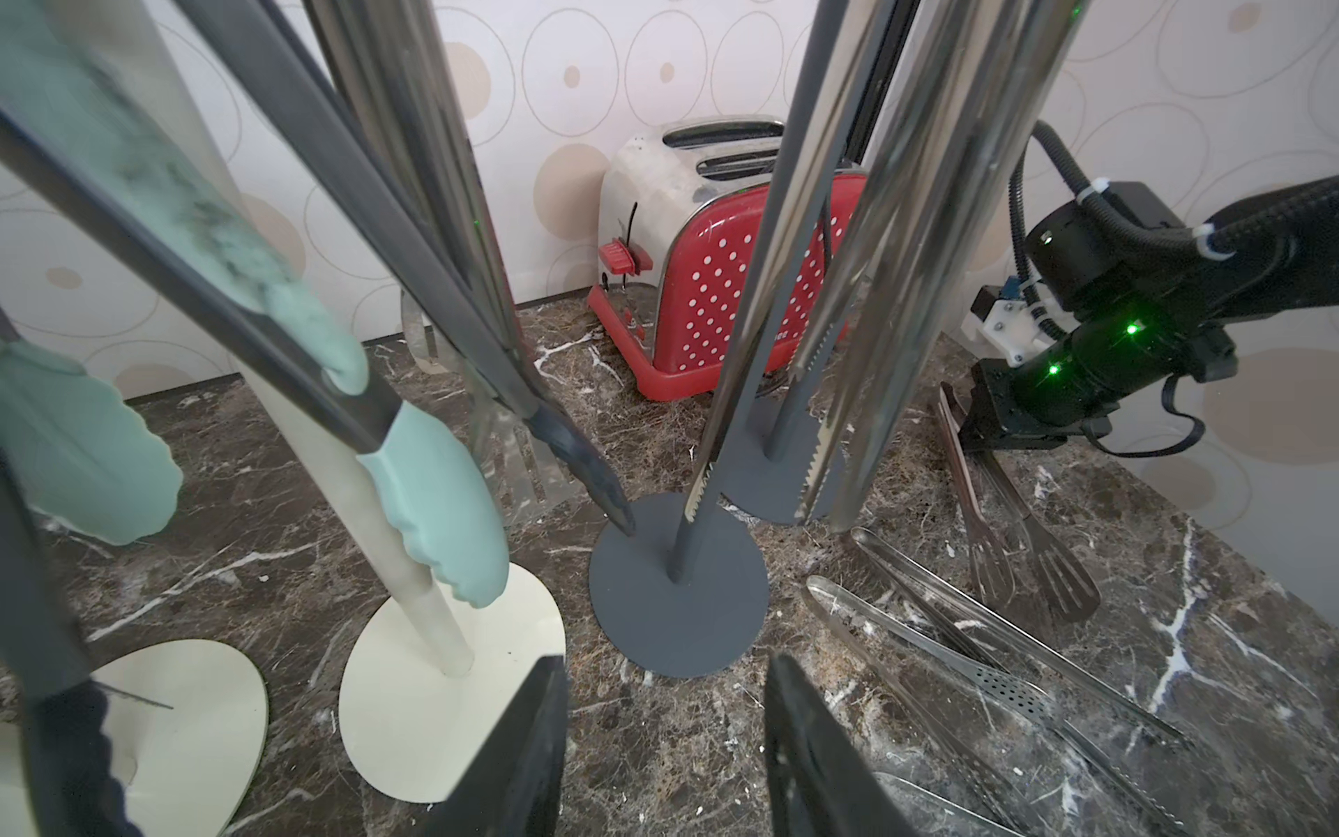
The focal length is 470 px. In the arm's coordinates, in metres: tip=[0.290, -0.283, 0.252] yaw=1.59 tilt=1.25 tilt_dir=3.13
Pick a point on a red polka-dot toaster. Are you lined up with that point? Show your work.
Red polka-dot toaster: at (690, 176)
Spot straight below the gripper: (620, 828)
Gap right in the picture ≈ 0.025 m
Gap up in the picture ≈ 0.374 m
Picture right, in the arm's axes = (cos(yaw), sin(yaw)) = (cos(1.59), sin(1.59)) = (-0.019, 1.000)
Picture up, in the arm's axes = (-sin(yaw), cos(yaw)) = (-1.000, -0.019)
Move = gap right × picture right + gap up × picture up = 0.025 × (-0.019, 1.000) + 0.374 × (-1.000, -0.019) = (-0.374, 0.018) m
Goal = tip + move = (0.290, -0.283) + (-0.374, 0.018) = (-0.084, -0.265) m
Distance to move = √((-0.374)² + 0.018²) = 0.374 m
Lined up (within 0.02 m)? 0.374 ≥ 0.02, so no
